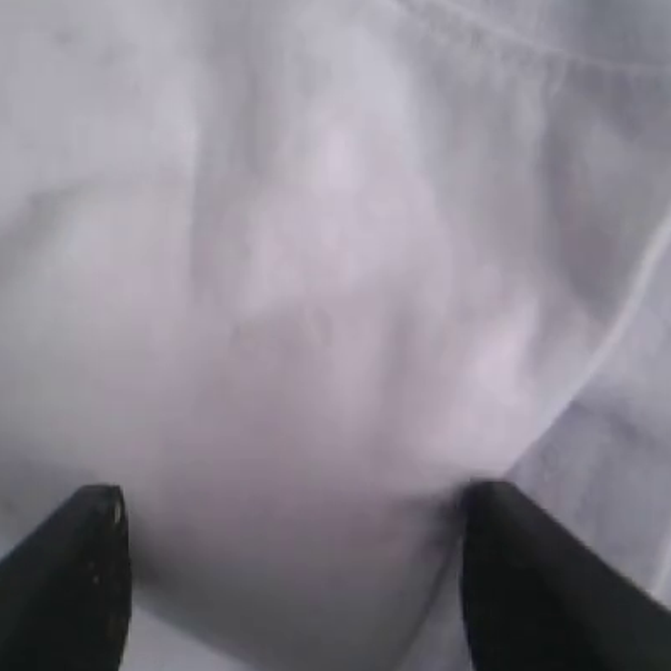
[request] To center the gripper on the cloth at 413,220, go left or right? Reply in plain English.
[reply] Compared with the jaws, the cloth at 413,220 is off to the right.
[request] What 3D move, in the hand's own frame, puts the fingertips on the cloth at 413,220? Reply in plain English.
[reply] The hand-frame displacement from the fingertips to the cloth at 413,220 is 0.016 m right, 0.045 m up and 0.016 m forward.
